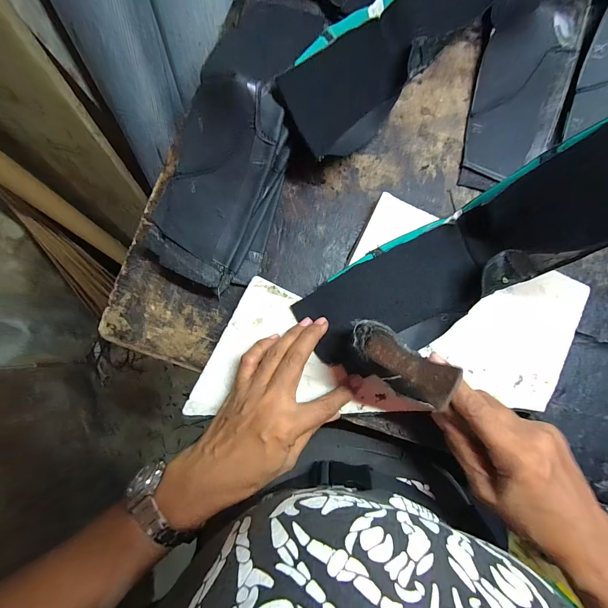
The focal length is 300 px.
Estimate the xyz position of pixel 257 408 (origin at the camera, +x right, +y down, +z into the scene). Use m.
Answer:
(-0.036, 0.080, 0.230)

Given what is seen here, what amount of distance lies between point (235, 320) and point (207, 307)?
1.67 inches

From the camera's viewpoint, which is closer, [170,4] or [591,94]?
[591,94]

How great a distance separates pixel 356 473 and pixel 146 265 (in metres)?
0.299

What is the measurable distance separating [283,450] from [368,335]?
10.7 centimetres

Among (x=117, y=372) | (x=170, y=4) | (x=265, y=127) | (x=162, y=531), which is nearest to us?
(x=162, y=531)

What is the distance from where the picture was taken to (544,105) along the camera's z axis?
1.019ft

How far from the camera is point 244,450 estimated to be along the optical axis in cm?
21.9

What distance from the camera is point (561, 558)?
0.199 meters

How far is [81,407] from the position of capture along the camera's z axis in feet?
3.078

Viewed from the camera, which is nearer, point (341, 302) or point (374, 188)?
point (341, 302)

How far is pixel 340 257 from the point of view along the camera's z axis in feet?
1.051

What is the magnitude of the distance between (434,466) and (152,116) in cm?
58.4

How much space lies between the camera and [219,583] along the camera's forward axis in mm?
158

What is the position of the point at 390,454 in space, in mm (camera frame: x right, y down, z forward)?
(90, 157, 313)

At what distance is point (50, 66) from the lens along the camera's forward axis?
0.351m

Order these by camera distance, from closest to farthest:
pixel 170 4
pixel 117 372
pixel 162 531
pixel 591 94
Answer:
pixel 162 531
pixel 591 94
pixel 170 4
pixel 117 372

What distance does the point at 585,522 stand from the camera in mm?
199

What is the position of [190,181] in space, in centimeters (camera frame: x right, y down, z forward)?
(-10.8, -11.6, 28.6)

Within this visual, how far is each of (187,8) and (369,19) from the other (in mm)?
217

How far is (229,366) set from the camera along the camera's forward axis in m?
0.279

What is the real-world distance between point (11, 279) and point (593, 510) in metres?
1.081
